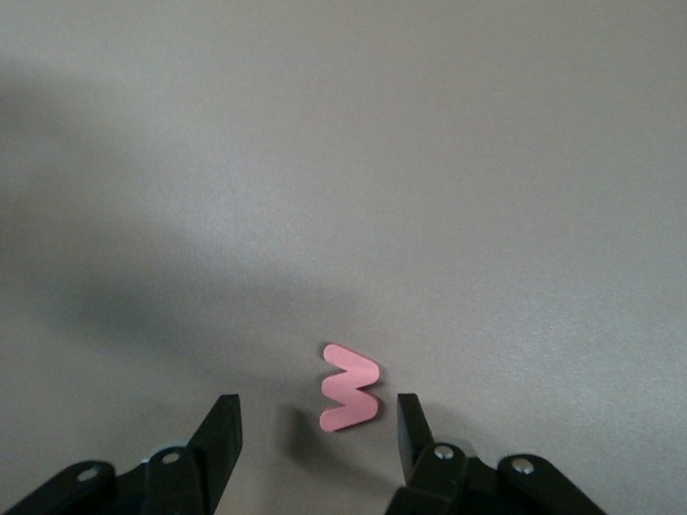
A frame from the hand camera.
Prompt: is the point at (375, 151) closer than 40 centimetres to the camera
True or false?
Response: True.

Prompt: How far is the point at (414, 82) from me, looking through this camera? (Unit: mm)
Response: 207 millimetres.

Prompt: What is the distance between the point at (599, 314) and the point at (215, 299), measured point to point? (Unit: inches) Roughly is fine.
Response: 7 inches.

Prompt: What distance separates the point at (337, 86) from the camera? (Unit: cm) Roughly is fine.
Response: 21 centimetres.

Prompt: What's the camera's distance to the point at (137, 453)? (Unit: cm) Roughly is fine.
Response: 19 centimetres.

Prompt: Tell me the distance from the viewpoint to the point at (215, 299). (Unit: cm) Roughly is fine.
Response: 20 centimetres.

